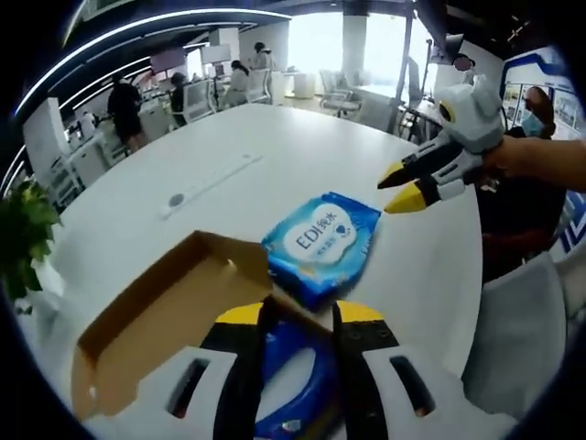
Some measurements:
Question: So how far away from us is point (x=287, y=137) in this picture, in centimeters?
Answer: 56.4 centimeters

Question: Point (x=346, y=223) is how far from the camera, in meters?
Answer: 0.272 meters

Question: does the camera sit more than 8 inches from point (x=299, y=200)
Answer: yes

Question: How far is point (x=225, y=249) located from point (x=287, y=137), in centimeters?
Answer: 46.7 centimeters

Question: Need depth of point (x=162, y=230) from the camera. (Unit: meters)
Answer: 0.299 meters

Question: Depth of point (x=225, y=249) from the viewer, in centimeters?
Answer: 19.6 centimeters

